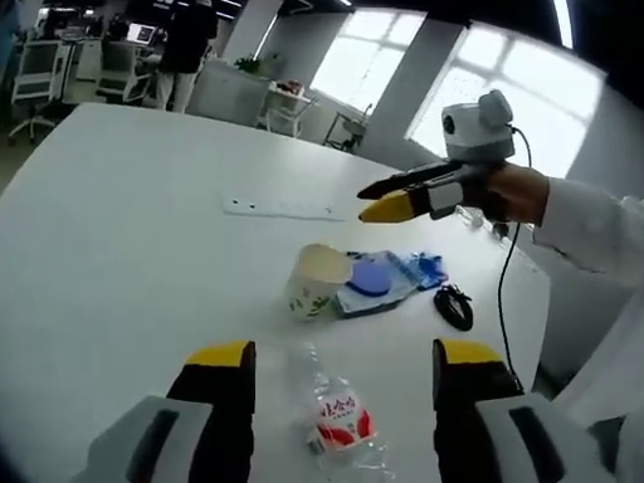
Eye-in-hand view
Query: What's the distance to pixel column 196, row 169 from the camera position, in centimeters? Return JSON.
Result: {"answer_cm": 51.3}
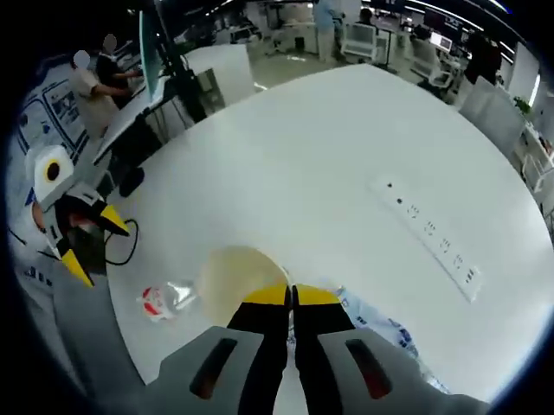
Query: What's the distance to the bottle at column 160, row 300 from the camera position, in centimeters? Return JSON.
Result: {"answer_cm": 16.8}
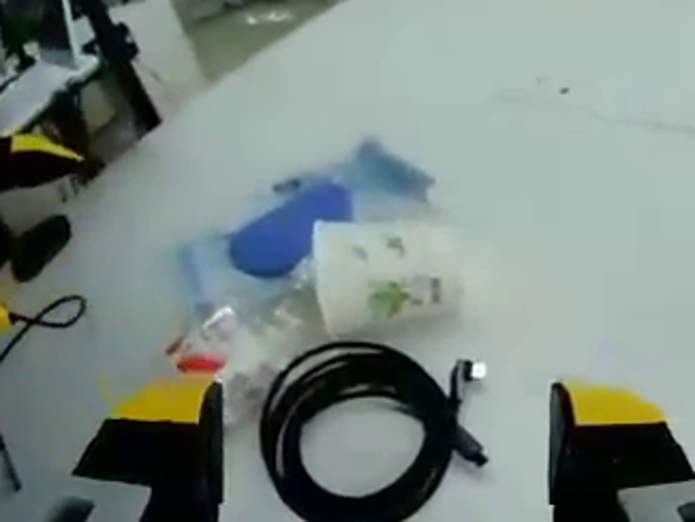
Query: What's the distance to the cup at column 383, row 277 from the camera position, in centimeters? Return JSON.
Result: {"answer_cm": 24.6}
